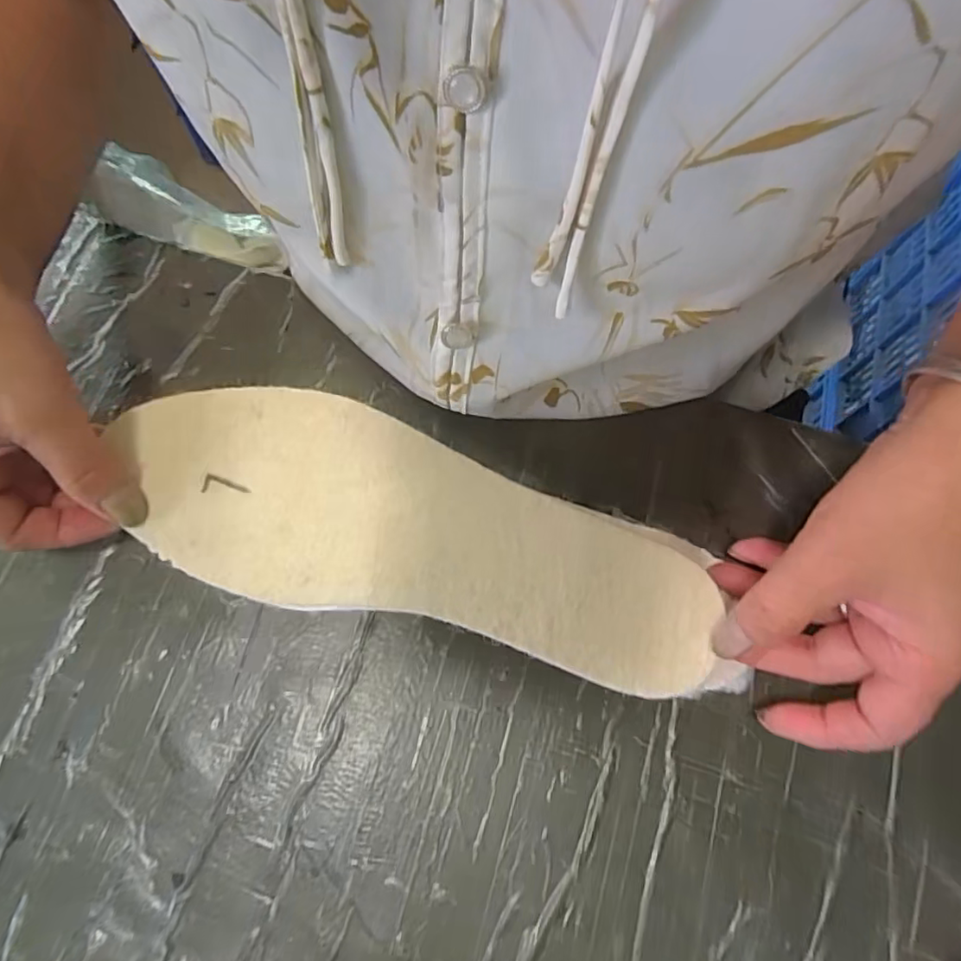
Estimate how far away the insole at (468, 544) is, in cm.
26.2
